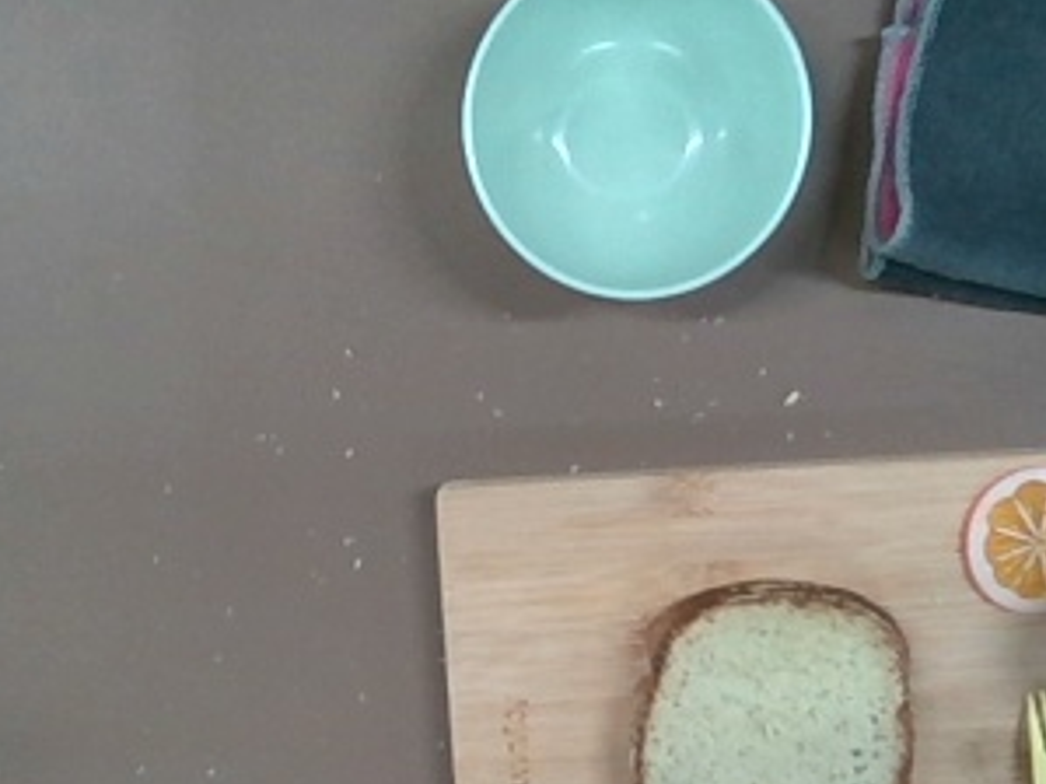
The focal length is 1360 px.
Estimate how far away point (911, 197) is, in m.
0.48
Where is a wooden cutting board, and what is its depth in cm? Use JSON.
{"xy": [564, 568], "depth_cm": 53.1}
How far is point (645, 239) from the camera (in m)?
0.50
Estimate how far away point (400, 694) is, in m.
0.56
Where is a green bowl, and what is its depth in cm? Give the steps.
Position in the image: (634, 120)
Edge pixels: (463, 120), (809, 120)
Apparent size = 809 - 463 = 346 px
Real size ~ 12.0 cm
Depth = focal length * real size / apparent size = 1360 * 12.0 / 346 = 47.2 cm
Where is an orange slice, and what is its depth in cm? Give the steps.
Position in the image: (1037, 526)
Edge pixels: (1037, 467), (1037, 610)
Apparent size = 610 - 467 = 143 px
Real size ~ 5.6 cm
Depth = focal length * real size / apparent size = 1360 * 5.6 / 143 = 53.3 cm
